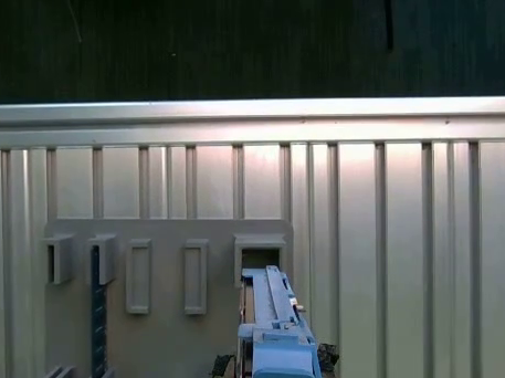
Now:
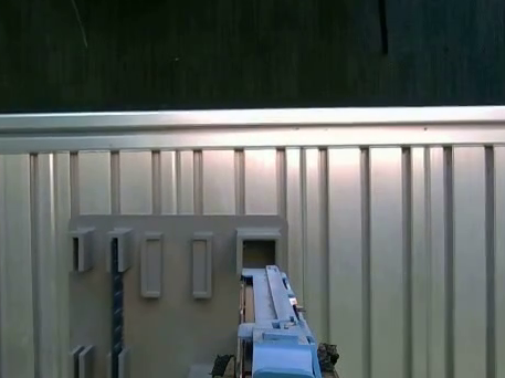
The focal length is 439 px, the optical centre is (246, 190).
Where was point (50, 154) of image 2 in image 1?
[24, 150]
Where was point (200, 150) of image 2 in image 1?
[194, 146]
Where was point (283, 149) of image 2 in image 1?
[287, 145]
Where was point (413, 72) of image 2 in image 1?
[420, 68]
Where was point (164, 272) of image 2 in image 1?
[152, 284]
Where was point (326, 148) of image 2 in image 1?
[336, 144]
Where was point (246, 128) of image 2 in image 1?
[246, 121]
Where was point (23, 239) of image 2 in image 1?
out of view
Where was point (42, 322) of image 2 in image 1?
[15, 340]
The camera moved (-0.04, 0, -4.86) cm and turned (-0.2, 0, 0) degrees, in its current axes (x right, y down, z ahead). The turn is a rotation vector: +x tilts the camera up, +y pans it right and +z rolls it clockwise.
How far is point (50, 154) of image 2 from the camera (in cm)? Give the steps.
Match in image 1: (24, 150)
Lens distortion: small
Without the rotation = (24, 150) rotated by (0.2, 0, 0) degrees = (24, 148)
Shift in x = 24 − 50 = -26 px
Pixels from centre = 24 − 246 = -222 px
Depth = (focal length × move right − pixels from centre × move ahead) / shift = (439 × (-0.04) − (-222) × (-4.86)) / (-26) = (-17.56 − 1078.92) / (-26) = -1096.48 / (-26) = 42.2 cm
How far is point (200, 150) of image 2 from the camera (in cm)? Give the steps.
Match in image 1: (194, 146)
Lens distortion: small
Without the rotation = (194, 146) rotated by (0.2, 0, 0) degrees = (194, 144)
Shift in x = 194 − 200 = -6 px, too small to triangulate
Estimated depth ≈ 41.7 cm
